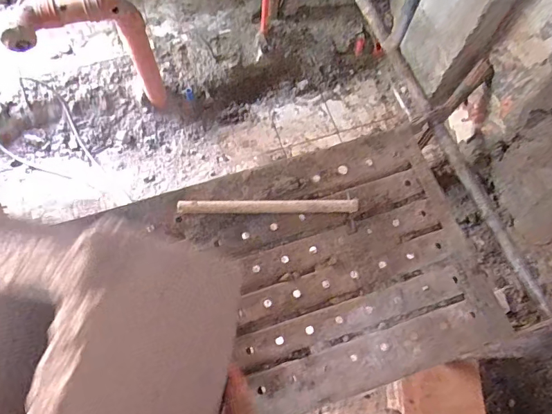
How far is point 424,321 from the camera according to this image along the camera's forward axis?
27.34 inches

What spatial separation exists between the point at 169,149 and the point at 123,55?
13.10 inches

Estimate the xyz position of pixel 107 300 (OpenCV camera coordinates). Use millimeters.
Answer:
(-74, 41, 191)

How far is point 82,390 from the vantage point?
17.7 cm

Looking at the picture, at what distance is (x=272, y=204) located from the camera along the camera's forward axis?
2.427 ft

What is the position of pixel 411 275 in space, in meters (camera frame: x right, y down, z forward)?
(0.222, 0.113, 0.721)

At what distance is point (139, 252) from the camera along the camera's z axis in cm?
21.5

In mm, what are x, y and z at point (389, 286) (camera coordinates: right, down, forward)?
(185, 131, 718)

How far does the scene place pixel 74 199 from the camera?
54.05 inches

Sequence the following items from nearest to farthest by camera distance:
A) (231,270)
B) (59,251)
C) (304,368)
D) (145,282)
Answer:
(59,251) < (145,282) < (231,270) < (304,368)

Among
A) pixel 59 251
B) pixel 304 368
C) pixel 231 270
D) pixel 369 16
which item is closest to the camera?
pixel 59 251

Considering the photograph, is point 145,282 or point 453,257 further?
point 453,257

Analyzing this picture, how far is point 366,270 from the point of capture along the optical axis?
0.717 meters

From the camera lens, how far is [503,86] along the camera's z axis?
3.975 ft

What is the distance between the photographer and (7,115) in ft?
4.400

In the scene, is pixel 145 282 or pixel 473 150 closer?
pixel 145 282

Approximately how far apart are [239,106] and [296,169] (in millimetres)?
783

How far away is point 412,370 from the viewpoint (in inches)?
26.61

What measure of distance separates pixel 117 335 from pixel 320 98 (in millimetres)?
1418

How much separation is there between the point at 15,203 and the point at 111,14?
66.3cm

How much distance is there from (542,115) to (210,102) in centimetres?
96.8

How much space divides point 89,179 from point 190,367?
4.094 feet

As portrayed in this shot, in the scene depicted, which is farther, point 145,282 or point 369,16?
point 369,16
